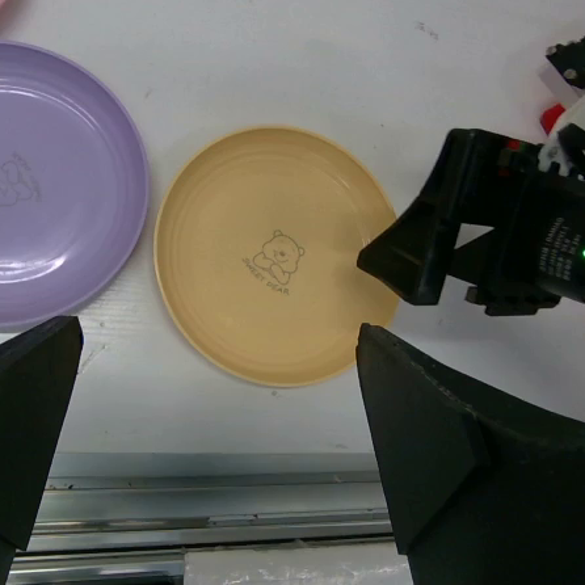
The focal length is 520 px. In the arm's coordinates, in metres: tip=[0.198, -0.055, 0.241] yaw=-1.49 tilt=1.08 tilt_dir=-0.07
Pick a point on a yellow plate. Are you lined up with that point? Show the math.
Yellow plate: at (266, 221)
Going straight down, the gripper lands at: (141, 352)
Error right in the image: about 0.093 m
Error up in the image: about 0.104 m
Image right, in the arm's axes = (cos(yaw), sin(yaw)) = (cos(-1.49), sin(-1.49)) = (0.081, -0.997)
Image up, in the arm's axes = (-sin(yaw), cos(yaw)) = (0.997, 0.081)
Move = error right * image right + error up * image up = 0.093 * (0.081, -0.997) + 0.104 * (0.997, 0.081) = (0.111, -0.084) m
New position = tip + move = (0.198, -0.055) + (0.111, -0.084) = (0.309, -0.139) m
Distance to move = sqrt(0.111^2 + (-0.084)^2) = 0.139 m
Lined up (within 0.02 m)? 0.139 >= 0.02, so no
